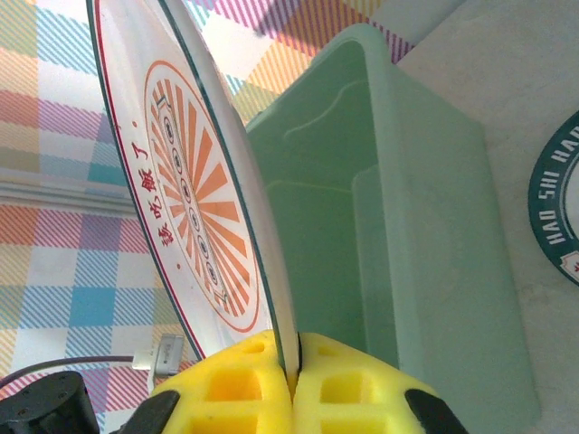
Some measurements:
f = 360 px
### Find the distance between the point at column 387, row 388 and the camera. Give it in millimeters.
About 64 mm.

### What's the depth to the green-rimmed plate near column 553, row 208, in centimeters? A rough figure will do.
About 31 cm.

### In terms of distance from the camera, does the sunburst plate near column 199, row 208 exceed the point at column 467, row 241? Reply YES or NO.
NO.

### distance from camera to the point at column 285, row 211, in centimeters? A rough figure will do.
About 46 cm.

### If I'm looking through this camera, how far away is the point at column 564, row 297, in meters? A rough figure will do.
About 0.30 m.

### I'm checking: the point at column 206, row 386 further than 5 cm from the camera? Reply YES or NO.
YES.

